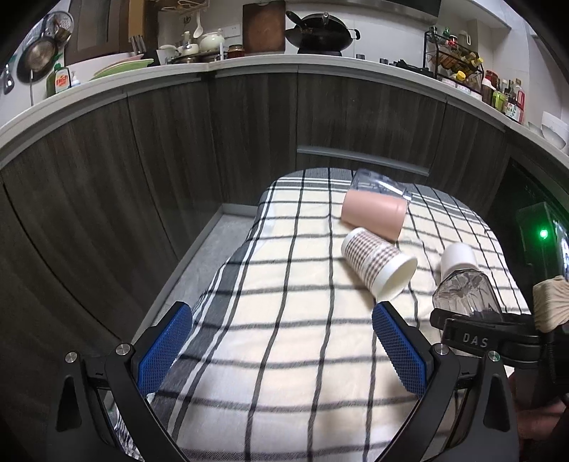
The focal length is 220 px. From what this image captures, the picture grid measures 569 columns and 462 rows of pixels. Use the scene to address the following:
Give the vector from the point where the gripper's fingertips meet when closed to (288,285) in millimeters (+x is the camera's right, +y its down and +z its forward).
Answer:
(8, 22, 151)

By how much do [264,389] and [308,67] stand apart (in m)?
0.893

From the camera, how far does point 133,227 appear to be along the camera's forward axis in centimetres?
54.3

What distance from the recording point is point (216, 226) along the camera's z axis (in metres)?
1.110

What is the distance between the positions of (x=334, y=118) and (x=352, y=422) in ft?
2.878

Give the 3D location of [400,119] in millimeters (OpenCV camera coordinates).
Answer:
(453, -466, 651)

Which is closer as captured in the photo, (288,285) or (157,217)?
(288,285)

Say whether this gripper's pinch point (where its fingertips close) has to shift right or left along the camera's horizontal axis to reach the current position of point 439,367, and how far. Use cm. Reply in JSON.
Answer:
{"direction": "right", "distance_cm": 5.7}

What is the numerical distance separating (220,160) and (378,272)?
3.061 feet

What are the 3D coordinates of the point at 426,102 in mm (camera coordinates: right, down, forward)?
(546, -527, 563)

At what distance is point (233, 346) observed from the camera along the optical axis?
217 millimetres

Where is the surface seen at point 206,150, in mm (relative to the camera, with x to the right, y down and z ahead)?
(-333, -401, 856)

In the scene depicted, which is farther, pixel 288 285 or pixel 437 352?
pixel 288 285

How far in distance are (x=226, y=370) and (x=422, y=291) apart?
27.9 cm

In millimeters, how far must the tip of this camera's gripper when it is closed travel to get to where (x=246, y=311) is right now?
138

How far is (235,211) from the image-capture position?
1.155 metres

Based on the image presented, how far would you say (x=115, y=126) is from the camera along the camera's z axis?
1.244 feet

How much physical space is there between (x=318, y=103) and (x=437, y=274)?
718 mm

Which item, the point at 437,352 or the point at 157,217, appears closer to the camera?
the point at 437,352

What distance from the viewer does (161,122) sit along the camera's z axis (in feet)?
1.795

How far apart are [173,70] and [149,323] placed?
87.3 cm

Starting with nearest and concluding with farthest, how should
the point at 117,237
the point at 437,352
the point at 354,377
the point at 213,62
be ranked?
the point at 437,352, the point at 354,377, the point at 117,237, the point at 213,62

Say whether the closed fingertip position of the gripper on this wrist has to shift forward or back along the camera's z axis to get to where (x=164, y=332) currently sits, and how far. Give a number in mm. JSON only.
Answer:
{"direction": "back", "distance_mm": 53}

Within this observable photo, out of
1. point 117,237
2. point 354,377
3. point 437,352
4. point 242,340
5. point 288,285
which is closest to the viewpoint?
point 437,352

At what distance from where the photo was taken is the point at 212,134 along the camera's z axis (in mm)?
869

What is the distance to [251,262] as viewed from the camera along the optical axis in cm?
31.1

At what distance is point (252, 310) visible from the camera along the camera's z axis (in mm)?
253
